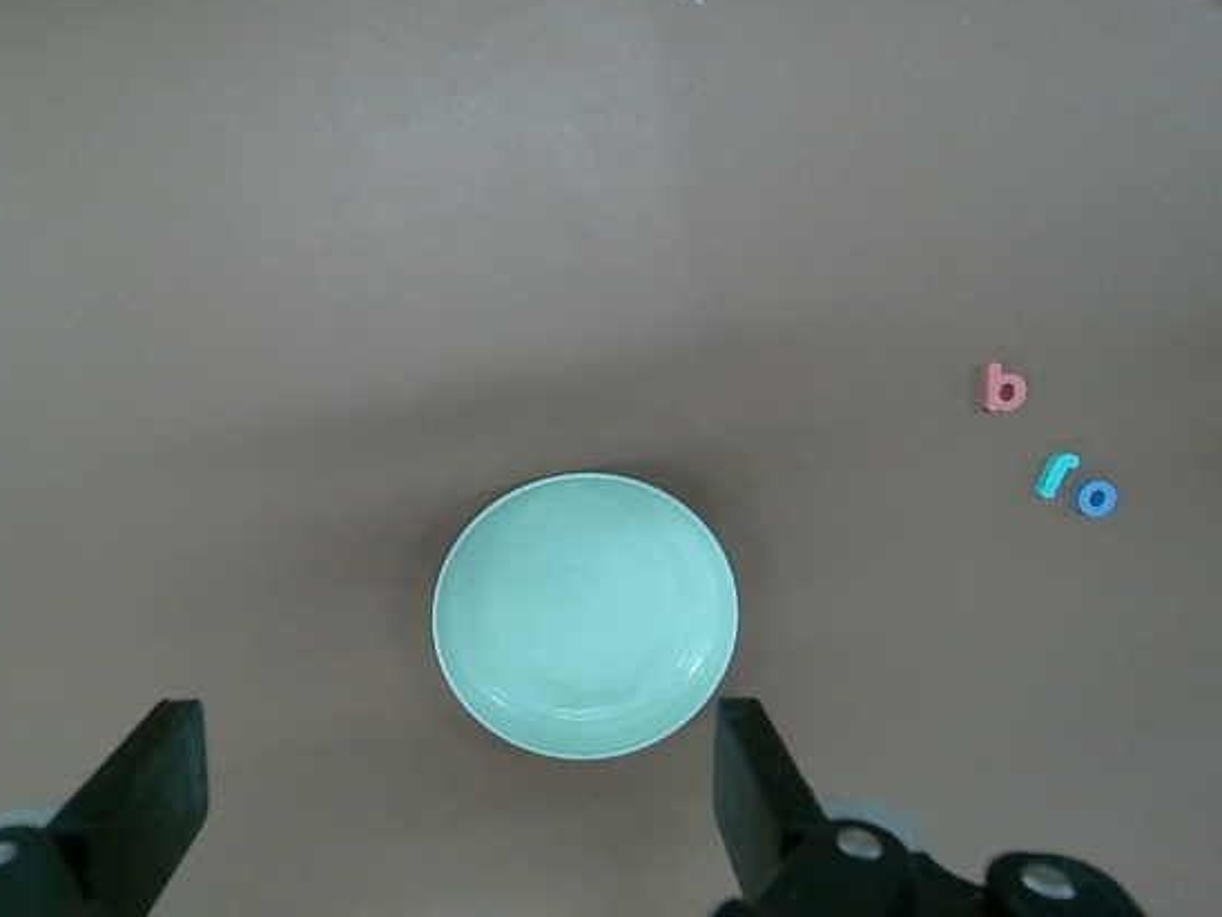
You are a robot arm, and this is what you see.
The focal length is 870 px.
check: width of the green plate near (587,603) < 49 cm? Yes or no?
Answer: yes
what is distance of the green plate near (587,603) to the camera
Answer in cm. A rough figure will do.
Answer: 58
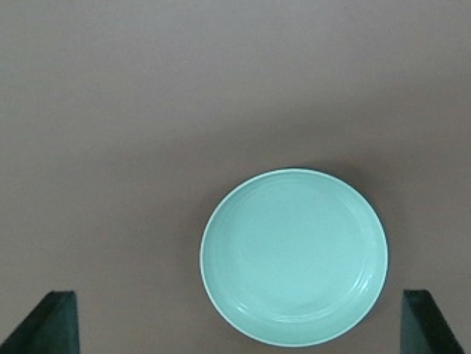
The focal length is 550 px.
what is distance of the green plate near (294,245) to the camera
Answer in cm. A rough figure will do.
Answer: 59
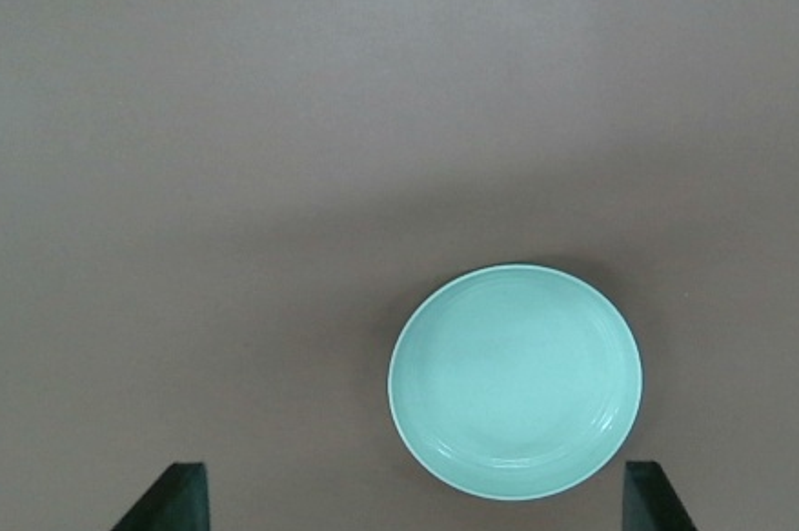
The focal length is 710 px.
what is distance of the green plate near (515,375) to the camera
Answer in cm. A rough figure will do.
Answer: 57
